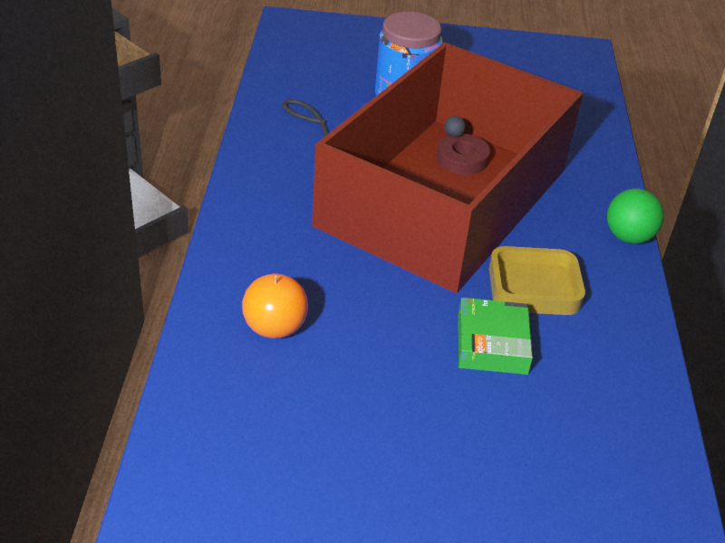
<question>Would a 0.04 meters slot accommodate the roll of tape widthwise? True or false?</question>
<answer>False.</answer>
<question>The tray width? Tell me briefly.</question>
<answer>The tray: about 0.10 meters.</answer>
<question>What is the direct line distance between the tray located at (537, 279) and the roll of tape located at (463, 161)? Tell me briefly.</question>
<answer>0.21 meters</answer>
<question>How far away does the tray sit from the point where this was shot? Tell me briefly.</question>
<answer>About 1.17 meters.</answer>
